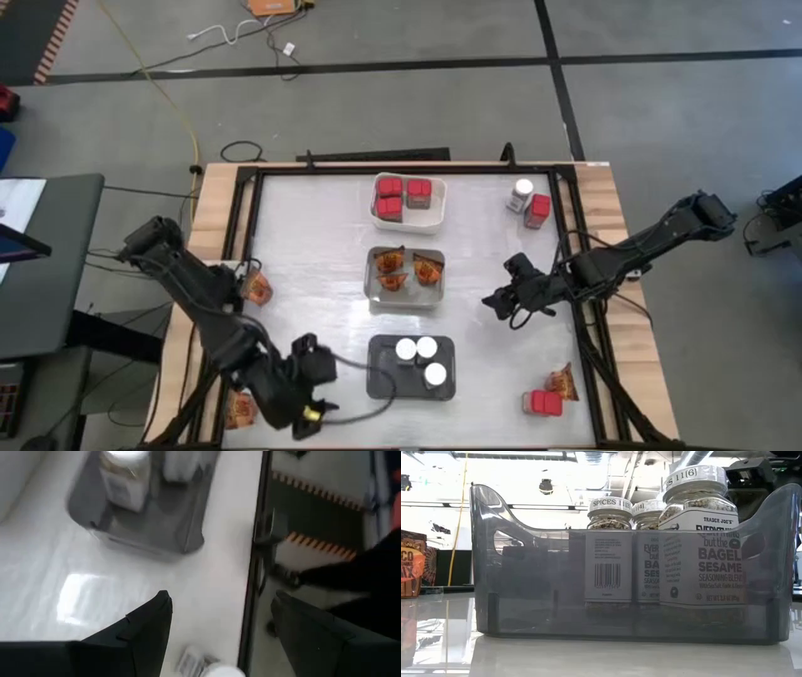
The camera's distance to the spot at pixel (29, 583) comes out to 0.24 meters.
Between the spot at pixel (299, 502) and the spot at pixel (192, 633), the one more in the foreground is the spot at pixel (192, 633).
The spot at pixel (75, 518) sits 0.19 meters from the camera.
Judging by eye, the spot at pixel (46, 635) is 0.23 meters from the camera.
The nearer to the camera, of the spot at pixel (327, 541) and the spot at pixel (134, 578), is the spot at pixel (134, 578).
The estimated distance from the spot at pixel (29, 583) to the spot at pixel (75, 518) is 0.12 meters.
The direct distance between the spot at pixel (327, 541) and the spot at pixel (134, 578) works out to 1.67 meters.
